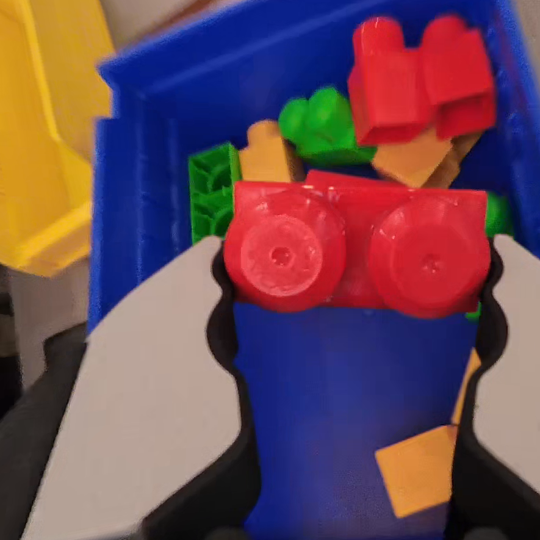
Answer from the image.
- Work out how far point (x=335, y=122) is from the camera's viewpoint.
- 0.264 m
- Which is closer to where the photo was taken from, point (x=503, y=459) or point (x=56, y=316)?
- Point (x=503, y=459)
- Point (x=117, y=472) closer than point (x=284, y=273)? Return a boolean.
- True
- What depth would a depth sensor at the camera report for point (x=400, y=508)?
- 0.221 m
- So how far away from us is point (x=74, y=490) in this picture?
- 0.071 m
- How far is point (x=74, y=490) from point (x=503, y=459)?
- 0.058 m
